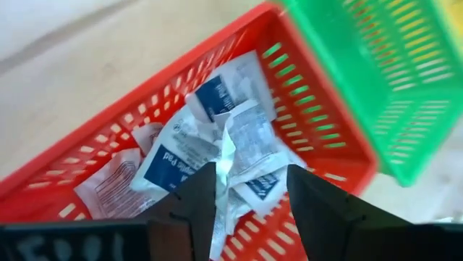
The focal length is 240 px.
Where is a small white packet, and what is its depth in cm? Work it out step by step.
Location: (184, 149)
Opposite edges: (140, 191), (200, 131)
Size in pixels = √((200 - 140)² + (191 - 131)²) = 85 px
Actual size ≈ 4.2 cm
Depth = focal length × actual size / size in pixels = 240 × 4.2 / 85 = 11.9 cm
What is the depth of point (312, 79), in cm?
12.9
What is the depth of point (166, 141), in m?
0.12
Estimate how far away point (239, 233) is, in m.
0.15
